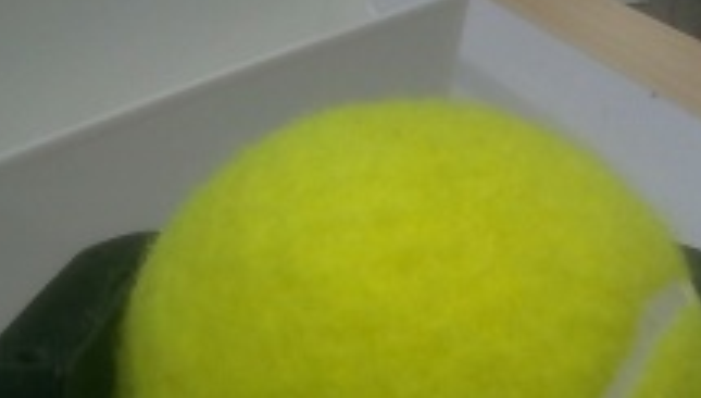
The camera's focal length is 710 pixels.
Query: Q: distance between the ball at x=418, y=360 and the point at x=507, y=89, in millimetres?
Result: 326mm
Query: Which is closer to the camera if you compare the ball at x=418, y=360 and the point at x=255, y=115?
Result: the ball at x=418, y=360
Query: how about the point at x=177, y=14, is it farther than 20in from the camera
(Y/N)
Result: N
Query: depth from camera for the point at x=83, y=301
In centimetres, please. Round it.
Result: 7cm
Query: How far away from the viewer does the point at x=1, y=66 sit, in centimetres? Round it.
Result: 25cm
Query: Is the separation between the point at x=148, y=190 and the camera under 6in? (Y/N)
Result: N
